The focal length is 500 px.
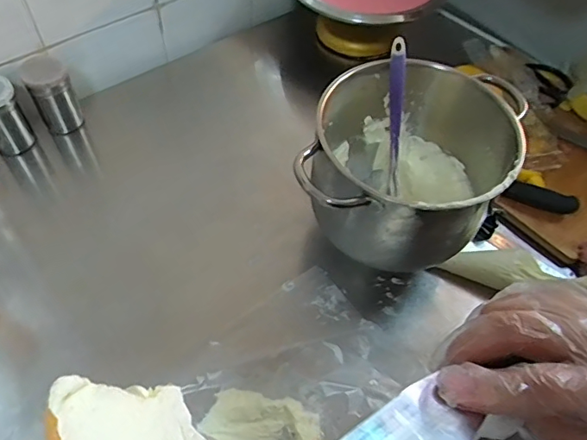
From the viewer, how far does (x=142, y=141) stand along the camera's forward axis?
112.1cm

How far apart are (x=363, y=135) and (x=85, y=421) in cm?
62.3

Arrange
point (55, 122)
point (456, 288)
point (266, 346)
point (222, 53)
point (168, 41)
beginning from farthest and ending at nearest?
point (222, 53) → point (168, 41) → point (55, 122) → point (456, 288) → point (266, 346)

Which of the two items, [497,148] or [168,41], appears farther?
[168,41]

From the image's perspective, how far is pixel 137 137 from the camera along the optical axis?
111.8 centimetres

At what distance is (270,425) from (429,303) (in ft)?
0.855

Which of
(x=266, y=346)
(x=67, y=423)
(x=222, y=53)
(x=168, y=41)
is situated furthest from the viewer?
(x=222, y=53)

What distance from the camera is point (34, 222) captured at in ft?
2.899

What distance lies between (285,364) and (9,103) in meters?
0.552

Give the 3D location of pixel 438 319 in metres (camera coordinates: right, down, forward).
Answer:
(0.188, 0.130, 0.660)

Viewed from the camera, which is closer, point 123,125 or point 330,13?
point 330,13

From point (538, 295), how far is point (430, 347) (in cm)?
38.5

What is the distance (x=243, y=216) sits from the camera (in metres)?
0.800

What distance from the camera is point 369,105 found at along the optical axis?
683 mm

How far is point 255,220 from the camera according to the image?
31.03 inches

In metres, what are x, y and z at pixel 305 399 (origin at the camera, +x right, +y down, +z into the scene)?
(0.014, 0.212, 0.599)

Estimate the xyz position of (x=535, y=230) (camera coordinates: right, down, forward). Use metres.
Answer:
(0.352, 0.016, 0.743)

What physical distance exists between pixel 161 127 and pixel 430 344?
29.67 inches

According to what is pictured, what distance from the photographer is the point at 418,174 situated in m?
0.727

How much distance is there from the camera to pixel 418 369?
619 millimetres

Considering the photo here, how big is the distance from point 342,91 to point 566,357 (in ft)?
1.471

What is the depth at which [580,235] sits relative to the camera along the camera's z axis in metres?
0.737

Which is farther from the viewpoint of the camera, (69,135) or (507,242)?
(69,135)
